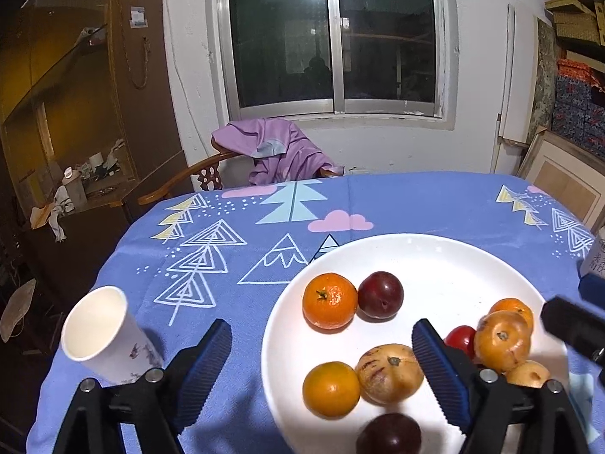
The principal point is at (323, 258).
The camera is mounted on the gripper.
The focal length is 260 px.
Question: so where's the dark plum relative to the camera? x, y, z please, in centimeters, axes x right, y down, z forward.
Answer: (4.9, 3.2, 20.5)

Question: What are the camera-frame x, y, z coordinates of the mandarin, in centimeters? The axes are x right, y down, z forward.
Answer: (0.6, 3.5, 19.7)

